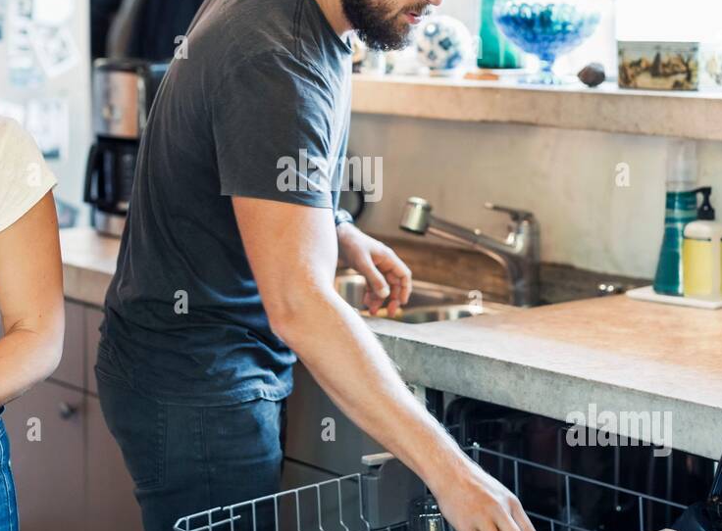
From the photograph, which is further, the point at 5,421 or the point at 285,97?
the point at 5,421

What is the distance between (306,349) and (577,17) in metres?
1.27

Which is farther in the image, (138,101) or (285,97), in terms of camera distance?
(138,101)

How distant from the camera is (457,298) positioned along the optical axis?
2951 millimetres

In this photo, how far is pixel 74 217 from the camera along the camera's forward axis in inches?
152

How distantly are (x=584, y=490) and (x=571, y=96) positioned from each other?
0.70 metres

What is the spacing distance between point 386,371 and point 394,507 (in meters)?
0.22

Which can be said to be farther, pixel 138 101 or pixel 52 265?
pixel 138 101

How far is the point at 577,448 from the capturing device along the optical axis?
8.03 feet

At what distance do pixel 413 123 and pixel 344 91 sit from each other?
1.16m

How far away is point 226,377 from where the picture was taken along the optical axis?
6.71 feet

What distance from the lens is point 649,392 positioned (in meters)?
1.98

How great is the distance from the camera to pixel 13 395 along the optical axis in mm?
1734

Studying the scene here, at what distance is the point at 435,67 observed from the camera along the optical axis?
122 inches

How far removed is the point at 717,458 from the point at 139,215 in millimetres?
838

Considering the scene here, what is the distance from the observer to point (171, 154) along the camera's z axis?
1988 mm

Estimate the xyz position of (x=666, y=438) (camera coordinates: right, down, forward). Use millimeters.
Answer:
(396, 224, 1964)

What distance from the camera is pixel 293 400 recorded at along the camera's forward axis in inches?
103

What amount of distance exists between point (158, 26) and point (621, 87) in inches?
57.7

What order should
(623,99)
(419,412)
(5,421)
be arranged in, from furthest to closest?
1. (5,421)
2. (623,99)
3. (419,412)

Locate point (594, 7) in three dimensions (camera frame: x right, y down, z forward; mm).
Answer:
(441, -488, 2829)

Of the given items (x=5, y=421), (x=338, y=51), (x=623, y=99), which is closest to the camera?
(x=338, y=51)

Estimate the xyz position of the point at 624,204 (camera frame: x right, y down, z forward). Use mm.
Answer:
(487, -114, 2788)
